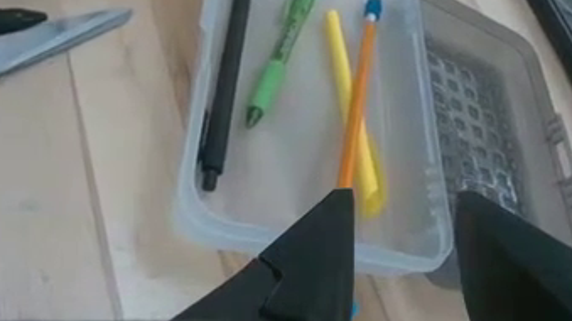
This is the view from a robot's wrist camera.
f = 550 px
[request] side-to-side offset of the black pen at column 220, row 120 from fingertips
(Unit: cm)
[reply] 7.4 cm left
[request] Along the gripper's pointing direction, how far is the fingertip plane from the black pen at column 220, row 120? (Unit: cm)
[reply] 14.7 cm
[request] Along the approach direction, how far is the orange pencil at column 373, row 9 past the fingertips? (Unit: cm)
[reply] 27.9 cm
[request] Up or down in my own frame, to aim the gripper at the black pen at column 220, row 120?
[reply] down
